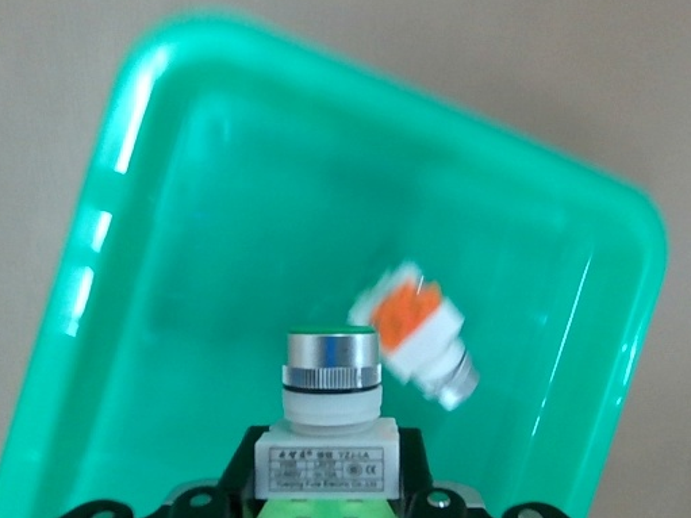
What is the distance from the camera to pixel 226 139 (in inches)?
8.89

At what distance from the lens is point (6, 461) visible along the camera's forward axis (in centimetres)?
19.7

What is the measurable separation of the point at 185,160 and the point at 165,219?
26 millimetres

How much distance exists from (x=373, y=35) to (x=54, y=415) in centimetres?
20.4

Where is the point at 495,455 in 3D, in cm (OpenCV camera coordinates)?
(8.1, 10.5, 27.8)

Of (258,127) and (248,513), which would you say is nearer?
(248,513)

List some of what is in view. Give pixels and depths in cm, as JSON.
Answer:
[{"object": "green tray", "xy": [200, 265], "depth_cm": 22.9}]

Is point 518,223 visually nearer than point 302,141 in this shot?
No

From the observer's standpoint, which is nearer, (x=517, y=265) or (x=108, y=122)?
(x=108, y=122)

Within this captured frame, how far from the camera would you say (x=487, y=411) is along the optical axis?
0.27 m

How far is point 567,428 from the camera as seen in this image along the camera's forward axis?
27.1cm

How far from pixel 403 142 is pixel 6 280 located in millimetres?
171

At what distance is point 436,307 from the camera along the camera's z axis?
227mm

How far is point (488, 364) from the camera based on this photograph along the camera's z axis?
0.27m

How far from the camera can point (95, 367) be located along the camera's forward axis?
0.697 ft

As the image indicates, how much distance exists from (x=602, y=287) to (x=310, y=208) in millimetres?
160

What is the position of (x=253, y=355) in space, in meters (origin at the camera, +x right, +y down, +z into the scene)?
(-0.041, 0.043, 0.239)

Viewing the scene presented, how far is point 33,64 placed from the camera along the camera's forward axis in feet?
0.67
